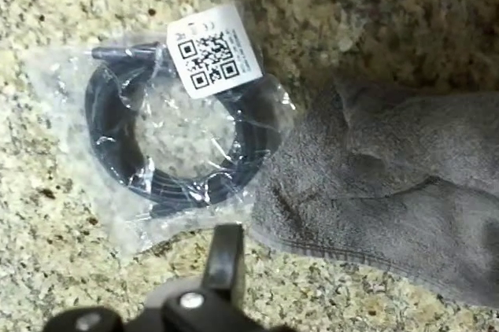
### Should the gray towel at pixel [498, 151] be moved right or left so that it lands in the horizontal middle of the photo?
left

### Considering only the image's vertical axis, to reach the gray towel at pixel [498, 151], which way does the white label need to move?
down

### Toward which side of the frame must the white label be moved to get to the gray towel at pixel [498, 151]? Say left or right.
right

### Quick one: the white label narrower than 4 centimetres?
no

